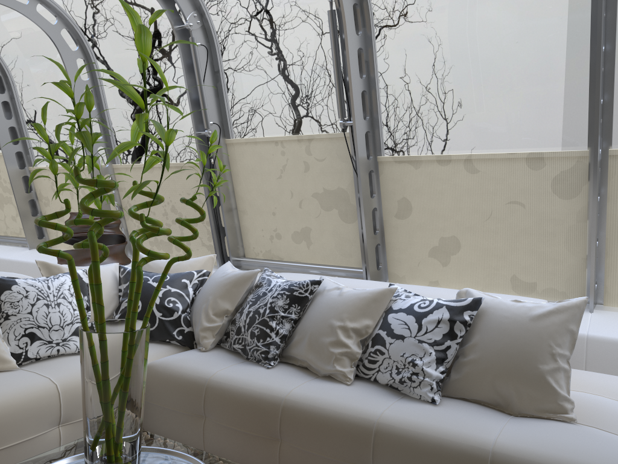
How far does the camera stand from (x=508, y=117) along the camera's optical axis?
3.57 metres

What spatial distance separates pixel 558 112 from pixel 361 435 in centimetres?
243

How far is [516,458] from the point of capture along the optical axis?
1902 millimetres

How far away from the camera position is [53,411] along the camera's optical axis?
2.46 meters

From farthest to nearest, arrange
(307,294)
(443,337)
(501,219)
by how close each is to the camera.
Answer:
(501,219), (307,294), (443,337)

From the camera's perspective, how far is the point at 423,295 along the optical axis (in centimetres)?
305

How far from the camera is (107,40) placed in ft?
17.1

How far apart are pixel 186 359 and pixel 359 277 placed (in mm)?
1882

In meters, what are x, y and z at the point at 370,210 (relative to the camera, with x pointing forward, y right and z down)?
(4.10, 0.47, -0.16)

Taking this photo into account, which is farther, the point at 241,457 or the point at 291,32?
the point at 291,32

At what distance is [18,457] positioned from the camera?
2.32 metres

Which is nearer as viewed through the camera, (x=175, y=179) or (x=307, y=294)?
(x=307, y=294)

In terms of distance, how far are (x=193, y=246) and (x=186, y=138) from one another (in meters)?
1.08

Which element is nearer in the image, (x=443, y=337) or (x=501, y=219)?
(x=443, y=337)

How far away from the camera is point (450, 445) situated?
2017 mm

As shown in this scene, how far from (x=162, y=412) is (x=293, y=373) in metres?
0.73

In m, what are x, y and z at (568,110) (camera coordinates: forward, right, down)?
(3.37, 1.64, -0.76)

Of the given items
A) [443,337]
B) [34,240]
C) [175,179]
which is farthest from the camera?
[34,240]

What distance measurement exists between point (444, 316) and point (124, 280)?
2.01 metres

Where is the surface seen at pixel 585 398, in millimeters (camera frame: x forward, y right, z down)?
(2424, 1251, 753)

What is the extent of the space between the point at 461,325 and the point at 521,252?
5.00 ft

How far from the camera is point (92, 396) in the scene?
1529 mm

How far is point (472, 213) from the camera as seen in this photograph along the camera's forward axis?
3828mm
